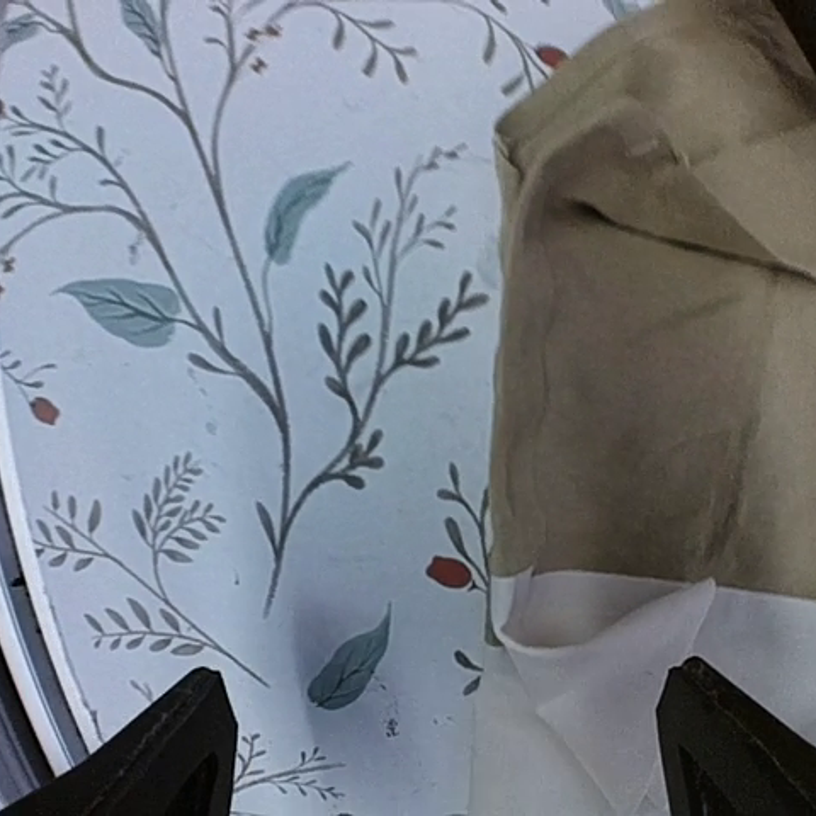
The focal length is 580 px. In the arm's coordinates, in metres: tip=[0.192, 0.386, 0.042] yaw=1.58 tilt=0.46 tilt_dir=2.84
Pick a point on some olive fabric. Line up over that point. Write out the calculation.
Olive fabric: pixel (726, 242)
Going straight down, the gripper lands at: (423, 627)
Offset right in the picture: about 0.075 m
Offset up in the picture: about 0.090 m
Picture right, in the arm's axes = (cos(yaw), sin(yaw)) = (cos(1.58), sin(1.58)) = (-0.009, 1.000)
Picture up, in the arm's axes = (-sin(yaw), cos(yaw)) = (-1.000, -0.009)
Move = offset right * picture right + offset up * picture up = 0.075 * (-0.009, 1.000) + 0.090 * (-1.000, -0.009) = (-0.091, 0.074) m
Goal = tip + move = (0.192, 0.386) + (-0.091, 0.074) = (0.101, 0.460) m
Length of the move = sqrt((-0.091)^2 + 0.074^2) = 0.117 m
Lined up to begin with (within 0.02 m)? 0.117 >= 0.02, so no
